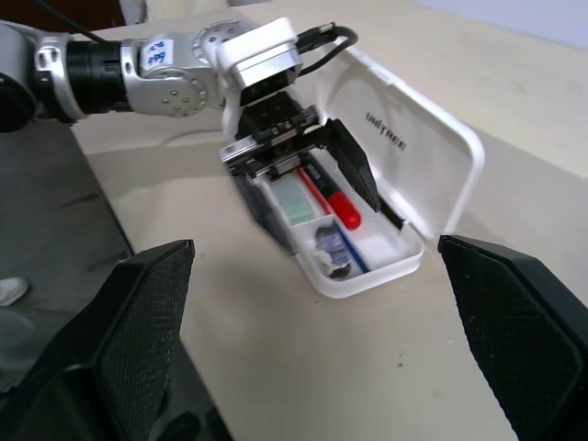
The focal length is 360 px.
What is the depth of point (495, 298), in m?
0.08
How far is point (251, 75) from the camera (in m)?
0.20
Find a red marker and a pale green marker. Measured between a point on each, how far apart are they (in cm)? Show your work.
Red marker: at (342, 210), depth: about 27.0 cm
Pale green marker: at (296, 198), depth: about 28.6 cm
Gap in the image plane: about 3.5 cm
Depth gap = 28.6 - 27.0 = 1.6 cm
Straight-line distance = sqrt(gap in the image plane^2 + depth gap^2) = sqrt(3.5^2 + 1.6^2) = 3.8 cm
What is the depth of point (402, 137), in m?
0.26
